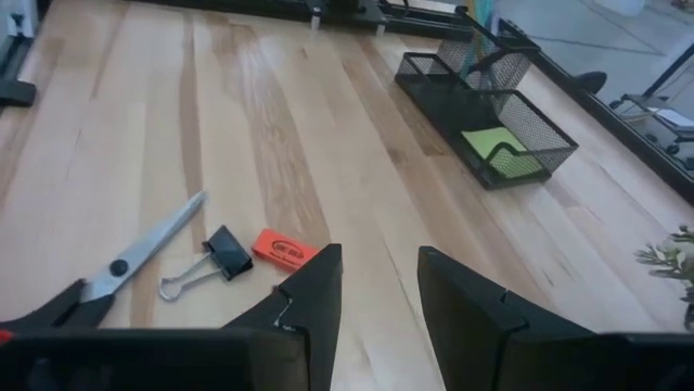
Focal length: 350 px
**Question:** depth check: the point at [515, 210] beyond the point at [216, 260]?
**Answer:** yes

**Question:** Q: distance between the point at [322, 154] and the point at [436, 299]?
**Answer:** 25.7 cm

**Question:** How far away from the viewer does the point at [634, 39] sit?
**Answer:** 373.4 cm

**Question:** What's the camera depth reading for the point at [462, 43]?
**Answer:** 43.2 cm

